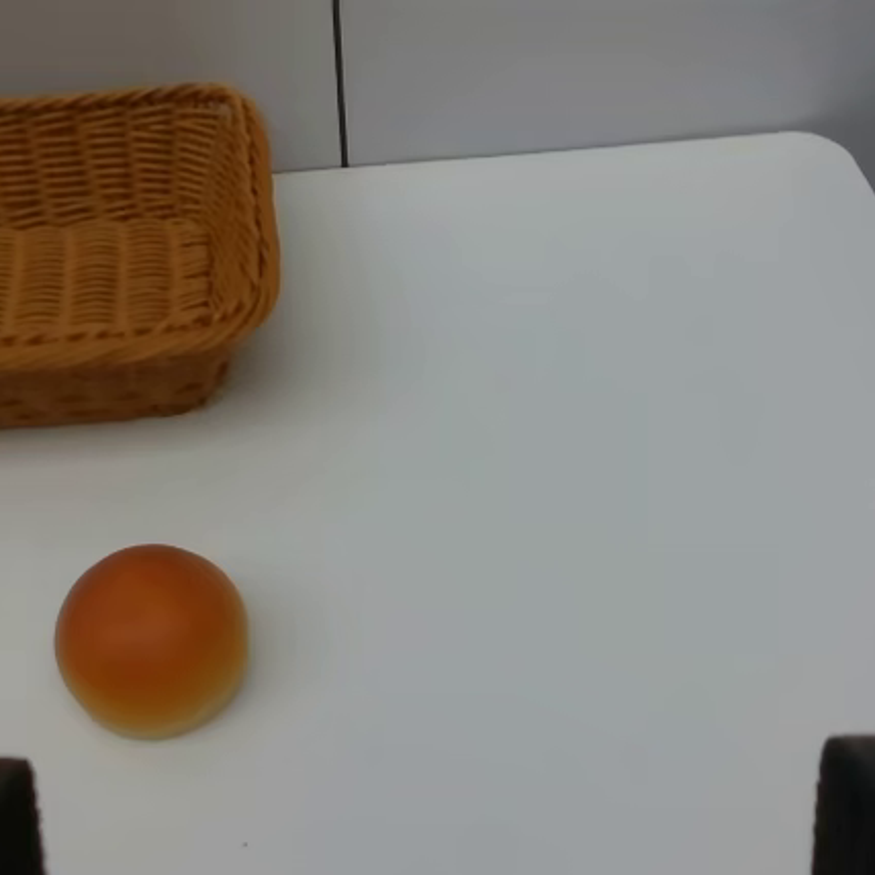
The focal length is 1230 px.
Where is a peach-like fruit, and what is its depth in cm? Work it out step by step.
Location: (152, 640)
Endpoints: (66, 684), (240, 597)
Size in the image = √((240 − 66)² + (684 − 597)²) = 195 px
Physical size ≈ 6.6 cm
Depth = focal length × physical size / size in the image = 1230 × 6.6 / 195 = 41.6 cm
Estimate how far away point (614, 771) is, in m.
0.427
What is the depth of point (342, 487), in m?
0.523
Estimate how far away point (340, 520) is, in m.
0.510
